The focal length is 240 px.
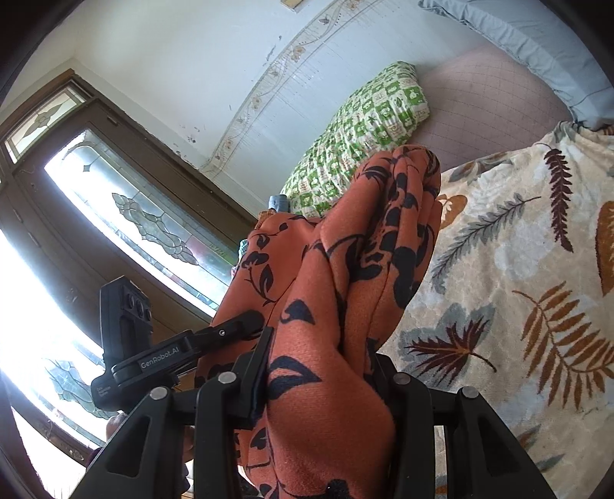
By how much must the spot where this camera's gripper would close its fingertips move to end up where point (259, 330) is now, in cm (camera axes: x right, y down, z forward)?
(-4.7, 1.7, 7.1)

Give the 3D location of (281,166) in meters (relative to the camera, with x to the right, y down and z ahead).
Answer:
(-0.147, -0.504, 1.065)

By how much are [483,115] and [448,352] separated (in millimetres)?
503

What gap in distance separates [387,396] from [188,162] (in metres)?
1.40

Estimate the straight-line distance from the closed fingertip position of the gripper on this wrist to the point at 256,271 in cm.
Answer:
11.5

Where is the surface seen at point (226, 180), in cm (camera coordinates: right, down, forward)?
(-48.6, -51.4, 122.2)

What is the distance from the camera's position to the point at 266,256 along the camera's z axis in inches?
9.13

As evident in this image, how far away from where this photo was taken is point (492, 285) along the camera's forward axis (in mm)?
250

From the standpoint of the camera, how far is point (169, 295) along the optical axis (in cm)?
91.9

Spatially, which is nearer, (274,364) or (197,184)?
(274,364)

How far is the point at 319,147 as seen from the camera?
60.8 cm

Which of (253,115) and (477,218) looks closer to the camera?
(477,218)

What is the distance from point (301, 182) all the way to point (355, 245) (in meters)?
0.59

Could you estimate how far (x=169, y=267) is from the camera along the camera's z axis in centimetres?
96.0

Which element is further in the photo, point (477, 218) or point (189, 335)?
point (477, 218)

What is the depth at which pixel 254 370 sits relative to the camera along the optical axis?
3.18 inches

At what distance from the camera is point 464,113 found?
357 millimetres

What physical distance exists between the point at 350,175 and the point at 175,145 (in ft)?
3.70

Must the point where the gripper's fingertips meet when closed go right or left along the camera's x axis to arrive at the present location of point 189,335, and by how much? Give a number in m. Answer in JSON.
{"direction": "left", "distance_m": 0.090}

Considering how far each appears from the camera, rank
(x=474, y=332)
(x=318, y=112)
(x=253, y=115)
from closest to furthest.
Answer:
(x=474, y=332) < (x=318, y=112) < (x=253, y=115)

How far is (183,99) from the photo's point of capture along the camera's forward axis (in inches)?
33.45

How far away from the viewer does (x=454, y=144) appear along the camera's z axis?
41.6cm

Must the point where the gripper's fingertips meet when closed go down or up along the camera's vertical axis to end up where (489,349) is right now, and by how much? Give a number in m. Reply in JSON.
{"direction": "down", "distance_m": 0.057}

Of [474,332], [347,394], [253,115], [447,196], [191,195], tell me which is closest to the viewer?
[347,394]

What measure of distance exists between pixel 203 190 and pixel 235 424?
4.298 ft

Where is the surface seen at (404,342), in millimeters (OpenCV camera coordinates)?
(138, 107, 315)

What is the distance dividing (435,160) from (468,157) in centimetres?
45.6
